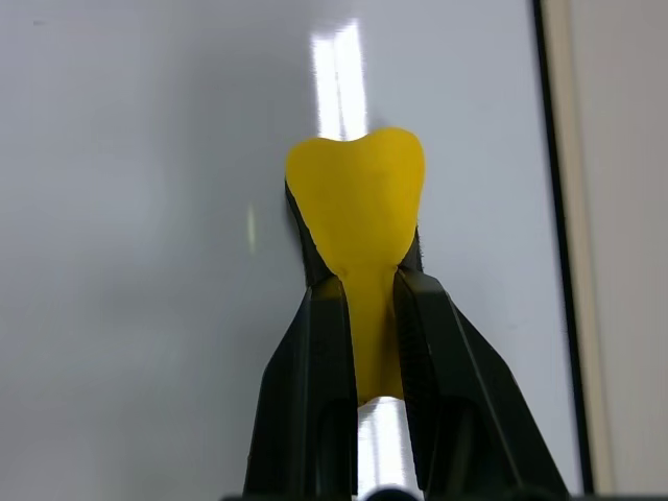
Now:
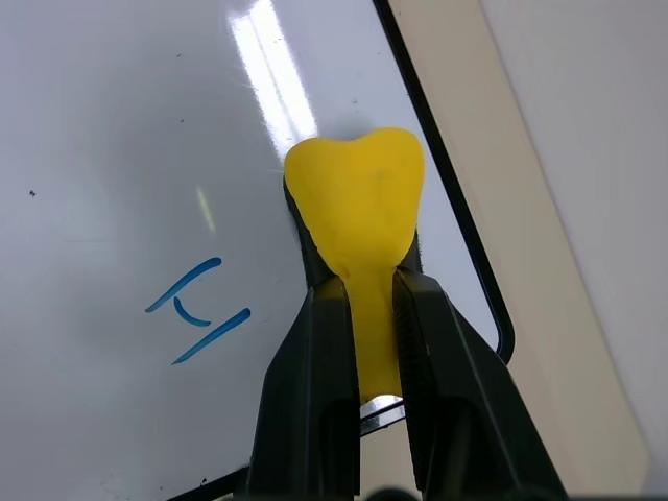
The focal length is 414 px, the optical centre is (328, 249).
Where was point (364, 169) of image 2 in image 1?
moved
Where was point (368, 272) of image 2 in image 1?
moved
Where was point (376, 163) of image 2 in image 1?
moved
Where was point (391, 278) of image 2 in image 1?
on the gripper
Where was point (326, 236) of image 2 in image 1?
moved
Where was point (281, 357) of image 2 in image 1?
on the gripper
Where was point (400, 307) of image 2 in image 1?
on the gripper
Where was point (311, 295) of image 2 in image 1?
on the gripper
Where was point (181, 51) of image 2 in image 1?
hidden
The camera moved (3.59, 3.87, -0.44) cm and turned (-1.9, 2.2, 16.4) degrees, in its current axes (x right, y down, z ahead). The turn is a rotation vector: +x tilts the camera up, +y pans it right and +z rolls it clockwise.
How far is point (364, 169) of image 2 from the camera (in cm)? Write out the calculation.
In image 1: it moved, so can't triangulate
Estimated depth: about 10.7 cm
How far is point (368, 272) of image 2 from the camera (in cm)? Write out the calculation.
In image 1: it moved, so can't triangulate
Estimated depth: about 9.8 cm
